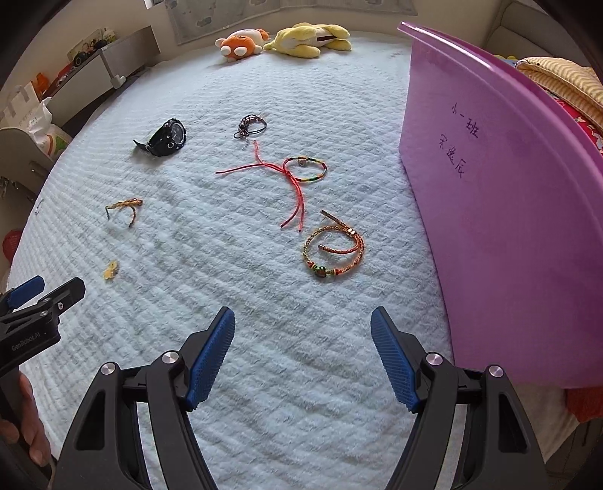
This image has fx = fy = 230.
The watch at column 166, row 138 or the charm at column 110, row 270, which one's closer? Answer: The charm, I think.
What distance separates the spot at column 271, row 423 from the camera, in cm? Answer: It's about 15.3 cm away.
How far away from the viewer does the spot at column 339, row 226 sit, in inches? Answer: The camera is 8.9 in from the spot at column 339, row 226.
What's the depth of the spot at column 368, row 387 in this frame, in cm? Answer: I'd estimate 16.2 cm.
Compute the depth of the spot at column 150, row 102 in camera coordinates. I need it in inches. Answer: Maybe 16.7 in.
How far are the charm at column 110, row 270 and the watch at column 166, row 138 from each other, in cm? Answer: About 21.2 cm, straight-line.
